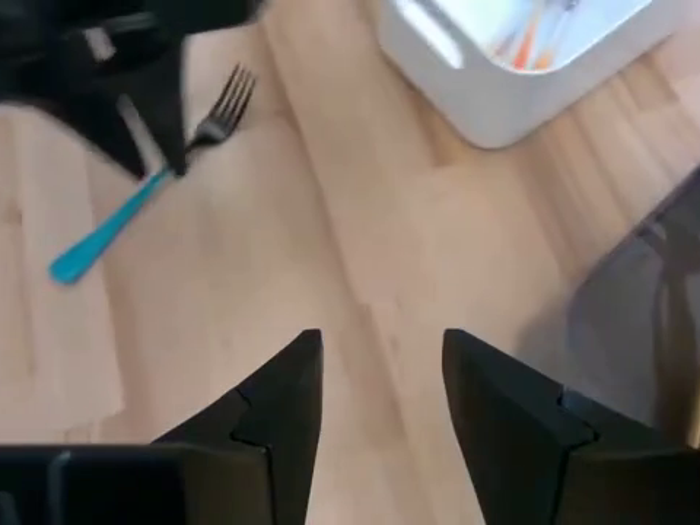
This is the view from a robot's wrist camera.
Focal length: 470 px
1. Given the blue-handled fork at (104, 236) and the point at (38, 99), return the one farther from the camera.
The blue-handled fork at (104, 236) is further away.
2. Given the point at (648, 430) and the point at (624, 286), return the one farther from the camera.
The point at (624, 286) is further away.
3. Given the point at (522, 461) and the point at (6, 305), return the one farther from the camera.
The point at (6, 305) is further away.
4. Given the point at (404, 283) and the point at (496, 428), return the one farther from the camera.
The point at (404, 283) is further away.
